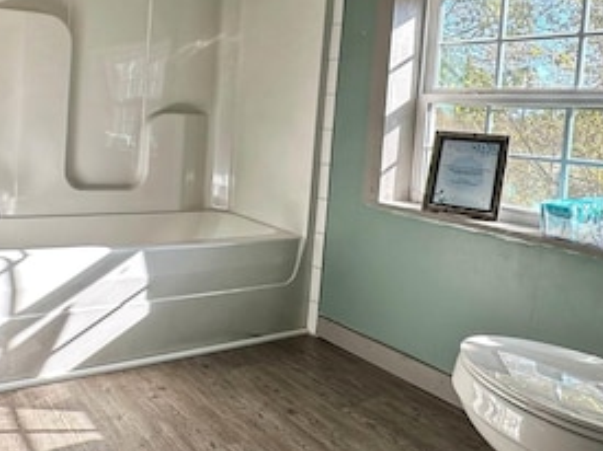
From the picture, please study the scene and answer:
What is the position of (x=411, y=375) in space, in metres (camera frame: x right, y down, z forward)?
(0.43, 0.60, 2.74)

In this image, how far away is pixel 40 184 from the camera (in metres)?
3.04

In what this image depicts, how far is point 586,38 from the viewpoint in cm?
224

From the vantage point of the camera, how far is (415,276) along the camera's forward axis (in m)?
2.69

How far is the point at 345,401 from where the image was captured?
8.34 ft

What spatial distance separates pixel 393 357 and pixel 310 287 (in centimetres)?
57

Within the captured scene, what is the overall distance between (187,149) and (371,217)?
130 cm

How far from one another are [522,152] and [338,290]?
107 centimetres

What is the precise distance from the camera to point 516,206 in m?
2.50

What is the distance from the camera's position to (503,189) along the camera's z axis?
98.0 inches

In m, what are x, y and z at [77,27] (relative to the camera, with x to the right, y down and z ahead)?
(-1.20, -1.07, 2.98)

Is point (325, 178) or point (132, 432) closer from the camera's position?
point (132, 432)

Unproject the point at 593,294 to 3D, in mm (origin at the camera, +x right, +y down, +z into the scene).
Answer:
(911, 195, 2159)

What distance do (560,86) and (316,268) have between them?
1399mm

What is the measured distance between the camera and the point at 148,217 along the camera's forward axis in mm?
3430

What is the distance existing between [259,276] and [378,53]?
1199 millimetres

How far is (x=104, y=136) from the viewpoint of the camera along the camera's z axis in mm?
3224

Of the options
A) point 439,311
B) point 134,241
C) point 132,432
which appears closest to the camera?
point 132,432

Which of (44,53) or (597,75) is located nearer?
(597,75)

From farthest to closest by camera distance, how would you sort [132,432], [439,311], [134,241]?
[134,241], [439,311], [132,432]

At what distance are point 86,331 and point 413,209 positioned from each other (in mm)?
1466

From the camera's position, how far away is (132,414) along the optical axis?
2.24 metres

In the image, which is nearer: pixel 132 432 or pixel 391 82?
pixel 132 432
